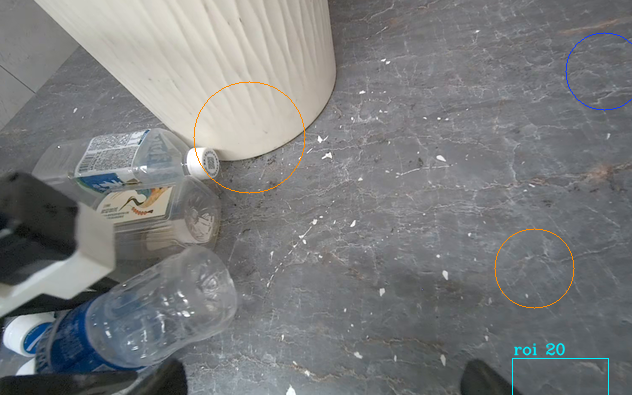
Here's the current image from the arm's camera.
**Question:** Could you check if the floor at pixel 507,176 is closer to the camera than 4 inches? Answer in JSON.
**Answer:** {"value": false}

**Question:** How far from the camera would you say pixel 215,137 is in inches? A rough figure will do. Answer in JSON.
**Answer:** {"value_in": 12}

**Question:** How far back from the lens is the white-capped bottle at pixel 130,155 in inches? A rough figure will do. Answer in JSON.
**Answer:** {"value_in": 11}

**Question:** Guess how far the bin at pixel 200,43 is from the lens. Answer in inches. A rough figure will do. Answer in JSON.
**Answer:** {"value_in": 8}

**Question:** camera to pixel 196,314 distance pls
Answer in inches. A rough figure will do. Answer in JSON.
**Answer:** {"value_in": 8}

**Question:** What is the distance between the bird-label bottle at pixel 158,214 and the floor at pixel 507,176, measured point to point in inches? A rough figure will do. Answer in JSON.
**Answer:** {"value_in": 12}

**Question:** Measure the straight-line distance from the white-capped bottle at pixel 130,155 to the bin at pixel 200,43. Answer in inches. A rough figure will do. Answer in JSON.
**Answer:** {"value_in": 5}

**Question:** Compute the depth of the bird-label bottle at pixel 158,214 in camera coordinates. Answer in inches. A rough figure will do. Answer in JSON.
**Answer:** {"value_in": 9}

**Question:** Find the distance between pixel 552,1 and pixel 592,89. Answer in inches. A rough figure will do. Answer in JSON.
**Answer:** {"value_in": 5}

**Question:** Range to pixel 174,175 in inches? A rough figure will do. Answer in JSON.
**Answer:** {"value_in": 11}

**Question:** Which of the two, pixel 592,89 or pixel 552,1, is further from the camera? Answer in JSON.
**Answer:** {"value": "pixel 552,1"}

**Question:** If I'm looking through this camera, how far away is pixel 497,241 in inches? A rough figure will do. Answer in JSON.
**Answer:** {"value_in": 9}

